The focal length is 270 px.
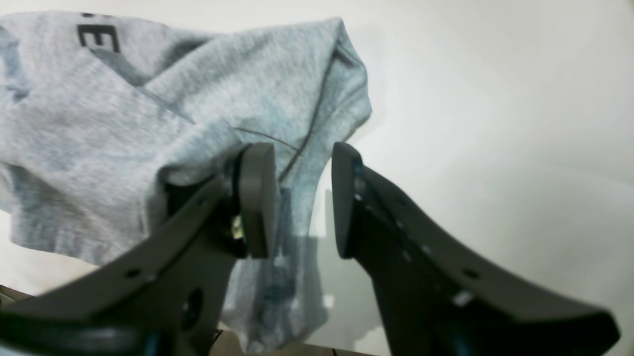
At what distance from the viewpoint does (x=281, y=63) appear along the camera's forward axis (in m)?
0.167

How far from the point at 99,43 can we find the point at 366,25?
17.9 cm

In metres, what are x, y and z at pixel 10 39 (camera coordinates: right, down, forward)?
(-0.213, -0.097, 0.183)

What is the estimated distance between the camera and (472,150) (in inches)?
7.56

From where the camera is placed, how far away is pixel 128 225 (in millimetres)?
156

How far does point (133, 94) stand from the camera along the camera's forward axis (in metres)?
0.165

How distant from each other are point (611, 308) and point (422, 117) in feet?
0.671

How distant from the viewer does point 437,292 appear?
0.055 meters

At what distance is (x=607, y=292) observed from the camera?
0.199m

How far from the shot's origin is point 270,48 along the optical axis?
6.59 inches

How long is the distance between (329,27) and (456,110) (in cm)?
10.4

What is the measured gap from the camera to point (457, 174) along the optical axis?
193 mm

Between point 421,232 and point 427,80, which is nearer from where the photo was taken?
point 421,232

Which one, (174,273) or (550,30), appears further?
(550,30)

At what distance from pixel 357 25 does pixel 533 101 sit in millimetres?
136

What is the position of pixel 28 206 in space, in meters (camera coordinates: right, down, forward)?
(-0.183, 0.018, 0.169)

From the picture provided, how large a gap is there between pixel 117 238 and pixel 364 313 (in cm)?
17.5

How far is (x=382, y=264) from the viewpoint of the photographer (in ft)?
0.259

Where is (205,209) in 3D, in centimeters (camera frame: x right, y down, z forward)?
(-3.3, 0.9, 7.9)

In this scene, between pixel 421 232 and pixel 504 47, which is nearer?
pixel 421 232

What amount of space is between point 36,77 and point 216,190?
187 mm
